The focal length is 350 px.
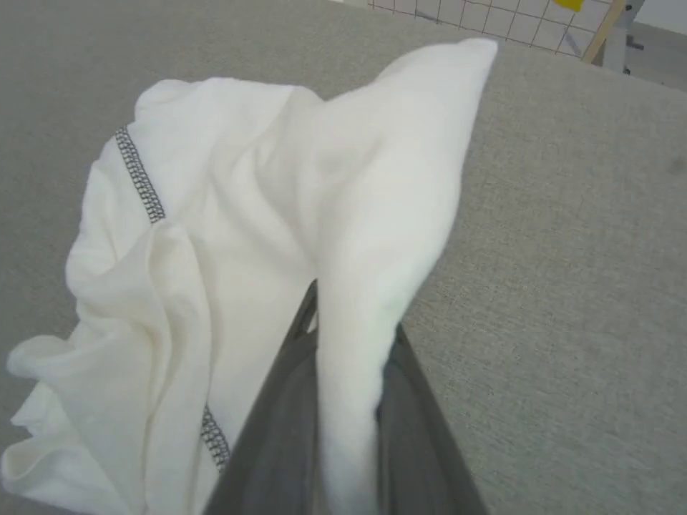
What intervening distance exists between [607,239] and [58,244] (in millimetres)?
294

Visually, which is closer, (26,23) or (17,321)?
(17,321)

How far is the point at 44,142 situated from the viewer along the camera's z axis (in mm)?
224

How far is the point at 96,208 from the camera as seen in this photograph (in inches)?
5.65

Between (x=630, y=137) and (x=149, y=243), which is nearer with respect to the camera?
(x=149, y=243)

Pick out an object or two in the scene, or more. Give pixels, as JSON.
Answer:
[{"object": "peak", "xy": [448, 79]}]

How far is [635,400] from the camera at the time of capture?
0.147 m

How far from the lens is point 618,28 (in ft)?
2.308

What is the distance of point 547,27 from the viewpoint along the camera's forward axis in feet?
2.173

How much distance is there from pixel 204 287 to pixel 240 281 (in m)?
0.014

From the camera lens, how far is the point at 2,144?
0.227 m

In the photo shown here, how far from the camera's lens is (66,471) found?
0.119 m

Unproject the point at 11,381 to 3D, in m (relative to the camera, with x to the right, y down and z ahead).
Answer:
(-0.164, 0.062, 0.163)

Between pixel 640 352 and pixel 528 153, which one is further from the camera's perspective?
pixel 528 153

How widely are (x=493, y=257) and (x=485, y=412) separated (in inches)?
2.84

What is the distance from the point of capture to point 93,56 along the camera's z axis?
10.49 inches

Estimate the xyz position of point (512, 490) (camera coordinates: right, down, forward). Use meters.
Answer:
(0.065, 0.090, 0.136)

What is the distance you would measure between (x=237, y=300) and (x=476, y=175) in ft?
0.479
